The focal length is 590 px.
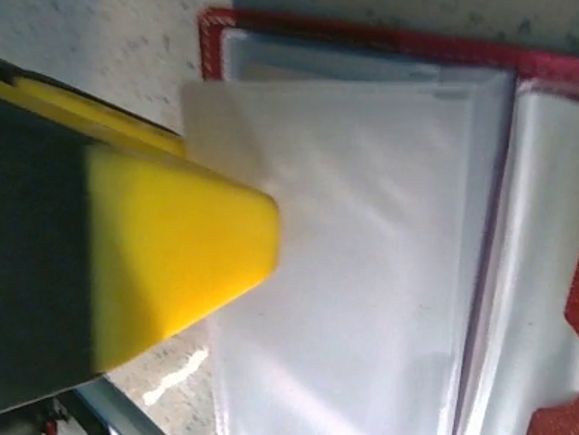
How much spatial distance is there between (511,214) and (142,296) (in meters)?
0.062

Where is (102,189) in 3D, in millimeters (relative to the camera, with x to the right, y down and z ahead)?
(-27, -4, 83)

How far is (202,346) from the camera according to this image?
218mm

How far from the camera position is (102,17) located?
0.195 m

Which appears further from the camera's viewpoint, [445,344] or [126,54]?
[126,54]

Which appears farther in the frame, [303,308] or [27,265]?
[303,308]

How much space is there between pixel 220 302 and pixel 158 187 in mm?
24

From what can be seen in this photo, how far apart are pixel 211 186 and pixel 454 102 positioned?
43 millimetres

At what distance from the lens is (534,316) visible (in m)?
0.101

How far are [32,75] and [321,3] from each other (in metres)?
0.068

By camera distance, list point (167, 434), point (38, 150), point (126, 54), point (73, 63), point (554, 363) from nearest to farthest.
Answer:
1. point (38, 150)
2. point (554, 363)
3. point (126, 54)
4. point (73, 63)
5. point (167, 434)

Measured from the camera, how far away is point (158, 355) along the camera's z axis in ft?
0.827

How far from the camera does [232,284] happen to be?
0.102 metres

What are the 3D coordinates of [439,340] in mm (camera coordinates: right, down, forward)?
(30, 25, 118)

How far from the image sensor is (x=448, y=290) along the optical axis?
11.3cm

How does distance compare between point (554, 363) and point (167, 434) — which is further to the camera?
point (167, 434)

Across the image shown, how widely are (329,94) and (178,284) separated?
0.159ft

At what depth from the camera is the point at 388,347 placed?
127mm

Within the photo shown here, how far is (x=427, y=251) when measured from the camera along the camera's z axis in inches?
4.45

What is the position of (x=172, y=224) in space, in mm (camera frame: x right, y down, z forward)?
(-18, 1, 91)

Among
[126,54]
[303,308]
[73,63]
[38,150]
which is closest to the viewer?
[38,150]

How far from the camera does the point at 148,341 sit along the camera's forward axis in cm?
9.1
